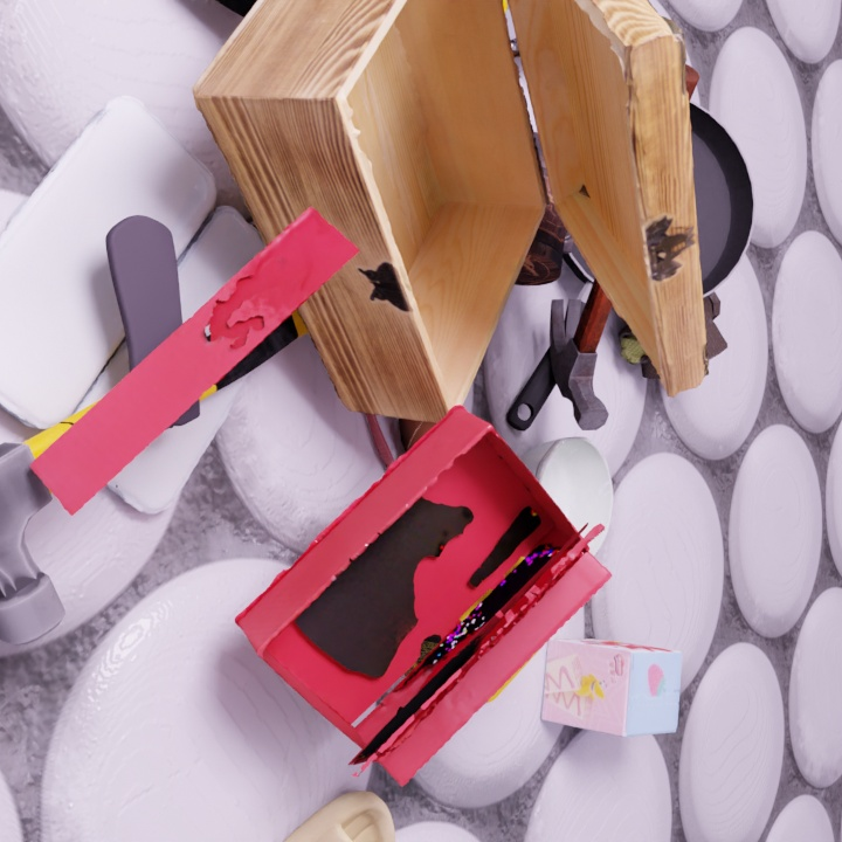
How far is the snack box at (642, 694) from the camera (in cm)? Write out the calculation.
Endpoints: (575, 689), (680, 689)
True size ≈ 9.8 cm
Apparent size = 680 - 575 = 105 px
Focal length ≈ 1070 px
Distance from the camera = focal length · true size / apparent size = 1070 · 9.8 / 105 = 99.9 cm
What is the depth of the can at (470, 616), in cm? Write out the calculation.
Endpoints: (526, 556), (402, 684)
True size ≈ 14.0 cm
Apparent size = √((526 - 402)² + (684 - 556)²) = 178 px
Distance from the camera = focal length · true size / apparent size = 1070 · 14.0 / 178 = 84.2 cm
